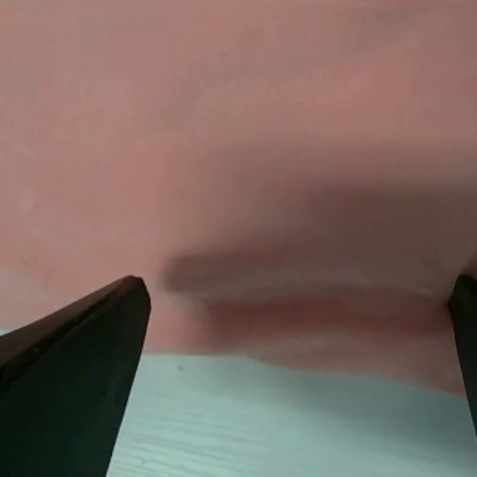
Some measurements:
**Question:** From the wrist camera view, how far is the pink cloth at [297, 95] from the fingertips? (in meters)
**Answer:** 0.05

